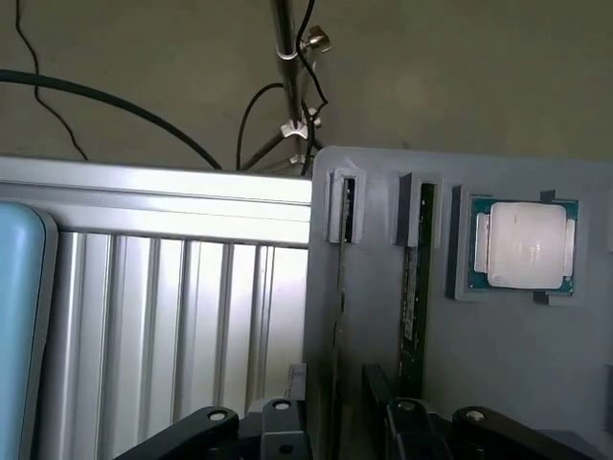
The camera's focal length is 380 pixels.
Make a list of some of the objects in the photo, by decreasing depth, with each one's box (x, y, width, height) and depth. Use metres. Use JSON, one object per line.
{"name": "metal tripod stand", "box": [240, 0, 91, 171], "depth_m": 0.393}
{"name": "gray plastic tray", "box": [305, 148, 308, 310], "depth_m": 0.198}
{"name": "light blue case", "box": [0, 202, 57, 258], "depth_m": 0.171}

